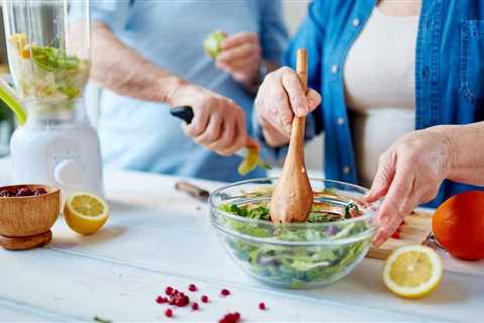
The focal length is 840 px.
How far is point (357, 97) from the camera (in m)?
1.610
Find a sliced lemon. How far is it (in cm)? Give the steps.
Position in the image: (412, 271)
Edge pixels: (383, 280), (441, 262)
Size in the image = √((441 − 383)² + (280 − 262)²) = 61 px
True size ≈ 7.9 cm
Distance from the camera = focal length × true size ÷ size in the image = 840 × 7.9 ÷ 61 = 108.8 cm
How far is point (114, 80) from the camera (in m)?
1.691
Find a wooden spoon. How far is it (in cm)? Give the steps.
Position in the image: (294, 171)
Edge pixels: (288, 221), (305, 49)
Size in the image = √((305 − 288)² + (221 − 49)²) = 173 px
True size ≈ 23.7 cm
Distance from the camera = focal length × true size ÷ size in the image = 840 × 23.7 ÷ 173 = 115.1 cm
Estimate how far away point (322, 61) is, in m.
1.677
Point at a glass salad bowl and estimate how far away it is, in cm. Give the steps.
Position in the image: (294, 242)
Edge pixels: (214, 226), (371, 238)
Size in the image = √((371 − 214)² + (238 − 226)²) = 157 px
True size ≈ 20.5 cm
Distance from the camera = focal length × true size ÷ size in the image = 840 × 20.5 ÷ 157 = 109.7 cm
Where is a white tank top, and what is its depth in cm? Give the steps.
Position in the image: (381, 87)
Edge pixels: (367, 184), (391, 16)
Size in the image = √((391 − 367)² + (184 − 16)²) = 170 px
True size ≈ 31.6 cm
Distance from the camera = focal length × true size ÷ size in the image = 840 × 31.6 ÷ 170 = 156.1 cm
